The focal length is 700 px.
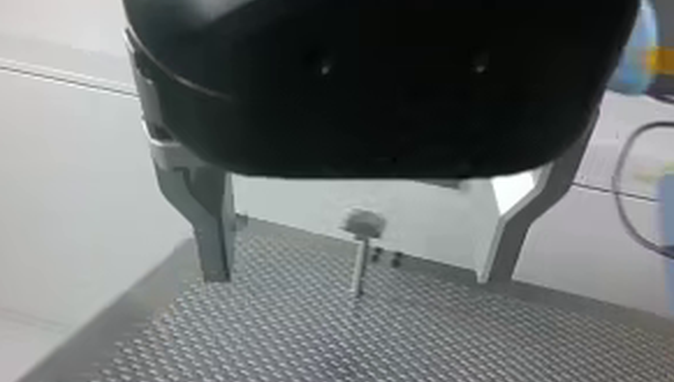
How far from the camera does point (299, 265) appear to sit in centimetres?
93.9

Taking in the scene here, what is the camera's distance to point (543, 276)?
1.466 meters

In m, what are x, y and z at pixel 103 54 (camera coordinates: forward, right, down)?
(1.828, -0.607, -0.354)

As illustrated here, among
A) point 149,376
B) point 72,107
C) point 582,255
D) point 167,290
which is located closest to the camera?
point 149,376

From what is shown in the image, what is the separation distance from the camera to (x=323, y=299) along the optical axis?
0.862m

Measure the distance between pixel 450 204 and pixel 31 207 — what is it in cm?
107.1

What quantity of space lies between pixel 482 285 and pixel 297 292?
26.9 cm

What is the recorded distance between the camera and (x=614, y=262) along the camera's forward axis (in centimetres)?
142.3

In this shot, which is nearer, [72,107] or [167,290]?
[167,290]

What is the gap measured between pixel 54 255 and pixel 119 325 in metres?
1.193

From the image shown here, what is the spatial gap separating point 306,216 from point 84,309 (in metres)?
0.738

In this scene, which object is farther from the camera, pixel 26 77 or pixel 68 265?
pixel 68 265

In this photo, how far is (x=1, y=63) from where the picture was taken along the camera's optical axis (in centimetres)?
166.3

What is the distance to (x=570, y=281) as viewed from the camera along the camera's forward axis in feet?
4.782

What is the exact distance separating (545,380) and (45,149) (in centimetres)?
136.4

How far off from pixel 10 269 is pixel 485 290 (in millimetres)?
1428

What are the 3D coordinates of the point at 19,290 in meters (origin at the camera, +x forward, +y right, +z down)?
(1.893, -0.874, 0.274)

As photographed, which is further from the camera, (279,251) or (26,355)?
(26,355)

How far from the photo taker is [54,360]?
66.2cm

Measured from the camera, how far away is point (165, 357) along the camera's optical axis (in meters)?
0.694

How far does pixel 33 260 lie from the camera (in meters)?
1.841

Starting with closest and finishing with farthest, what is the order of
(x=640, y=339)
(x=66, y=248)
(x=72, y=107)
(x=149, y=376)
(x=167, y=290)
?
(x=149, y=376), (x=167, y=290), (x=640, y=339), (x=72, y=107), (x=66, y=248)

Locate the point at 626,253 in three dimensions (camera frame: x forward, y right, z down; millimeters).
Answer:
(1412, 567, 124)
